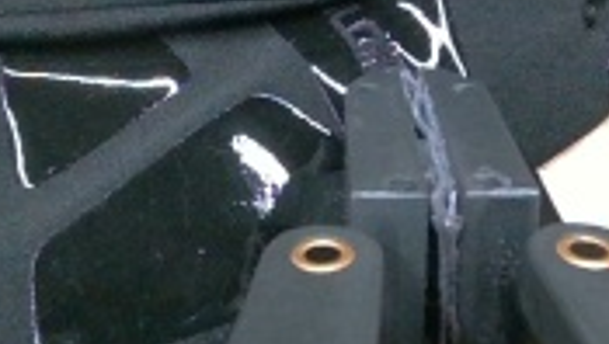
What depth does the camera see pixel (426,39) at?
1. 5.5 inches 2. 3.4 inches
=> 1
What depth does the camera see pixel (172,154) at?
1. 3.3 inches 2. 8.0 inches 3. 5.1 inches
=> 3
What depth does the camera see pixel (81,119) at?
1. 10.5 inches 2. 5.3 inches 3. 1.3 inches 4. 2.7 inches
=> 2
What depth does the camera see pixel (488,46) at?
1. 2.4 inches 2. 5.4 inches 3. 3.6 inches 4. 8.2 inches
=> 2
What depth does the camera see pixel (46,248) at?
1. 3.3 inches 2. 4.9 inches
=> 2
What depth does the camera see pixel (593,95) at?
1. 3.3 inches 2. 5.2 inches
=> 2
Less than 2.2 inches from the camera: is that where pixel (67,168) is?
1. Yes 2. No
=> 2
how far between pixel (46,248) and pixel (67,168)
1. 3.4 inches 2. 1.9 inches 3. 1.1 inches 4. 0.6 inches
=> 4
